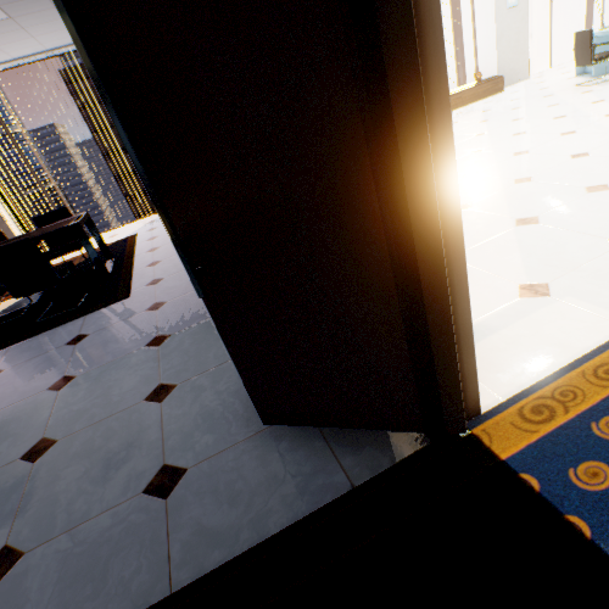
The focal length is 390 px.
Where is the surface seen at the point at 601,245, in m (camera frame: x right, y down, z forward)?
(1.91, -0.38, 2.46)

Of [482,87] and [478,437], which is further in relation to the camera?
[482,87]

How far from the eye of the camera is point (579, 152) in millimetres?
4054

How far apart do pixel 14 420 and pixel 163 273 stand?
2250mm

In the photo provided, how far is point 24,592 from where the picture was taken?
1.57 metres

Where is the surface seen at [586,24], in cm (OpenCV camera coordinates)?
(4793, -4747, 6528)

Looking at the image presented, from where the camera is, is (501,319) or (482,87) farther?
(482,87)

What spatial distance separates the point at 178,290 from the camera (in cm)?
401

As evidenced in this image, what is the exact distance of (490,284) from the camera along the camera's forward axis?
245 cm

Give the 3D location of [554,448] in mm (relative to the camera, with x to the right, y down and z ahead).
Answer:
(924, 532, 1406)

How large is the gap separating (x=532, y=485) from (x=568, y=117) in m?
6.00

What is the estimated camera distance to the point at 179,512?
1.68 metres

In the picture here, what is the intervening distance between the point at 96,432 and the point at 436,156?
235 centimetres

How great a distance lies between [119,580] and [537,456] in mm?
1638

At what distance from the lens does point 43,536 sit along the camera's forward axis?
1792mm

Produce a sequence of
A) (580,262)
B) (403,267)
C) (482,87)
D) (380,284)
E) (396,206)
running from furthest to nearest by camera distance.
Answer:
(482,87) > (580,262) > (380,284) > (403,267) > (396,206)

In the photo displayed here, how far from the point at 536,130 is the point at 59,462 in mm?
6395

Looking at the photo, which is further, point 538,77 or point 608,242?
point 538,77

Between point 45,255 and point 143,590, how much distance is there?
17.3ft

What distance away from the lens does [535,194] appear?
3.46 m

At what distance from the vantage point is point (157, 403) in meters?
2.41

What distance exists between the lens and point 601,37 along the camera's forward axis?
7025 millimetres

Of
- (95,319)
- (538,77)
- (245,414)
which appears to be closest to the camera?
(245,414)
